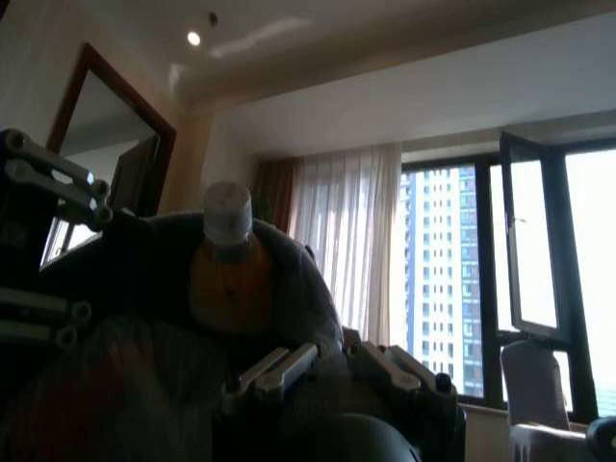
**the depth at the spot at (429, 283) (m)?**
3.028 meters

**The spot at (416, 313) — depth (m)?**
2.986 meters

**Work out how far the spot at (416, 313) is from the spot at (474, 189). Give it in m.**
1.122 meters

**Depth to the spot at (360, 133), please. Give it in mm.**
3190 millimeters

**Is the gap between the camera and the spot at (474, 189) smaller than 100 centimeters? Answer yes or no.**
no

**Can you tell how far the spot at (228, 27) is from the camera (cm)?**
258.5 centimeters

